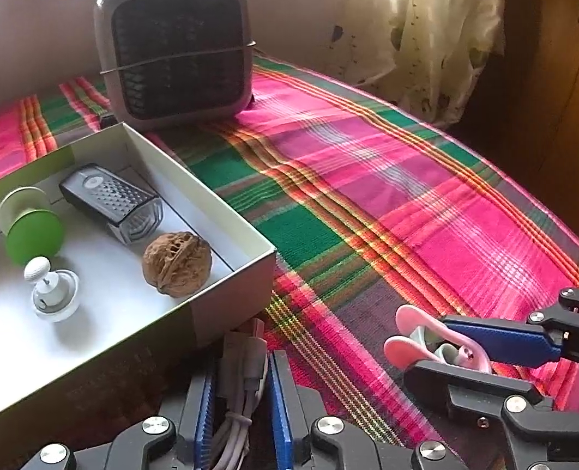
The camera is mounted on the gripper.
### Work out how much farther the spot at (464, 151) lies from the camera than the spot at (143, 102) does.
The spot at (464, 151) sits 7.5cm further back.

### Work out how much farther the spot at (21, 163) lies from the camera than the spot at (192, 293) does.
The spot at (21, 163) sits 8.1cm further back.

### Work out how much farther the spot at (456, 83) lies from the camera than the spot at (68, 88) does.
The spot at (456, 83) sits 29.5cm further back.

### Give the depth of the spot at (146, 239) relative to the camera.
It's 15.8cm away.

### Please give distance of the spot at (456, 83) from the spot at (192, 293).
Somewhere around 77.7cm.

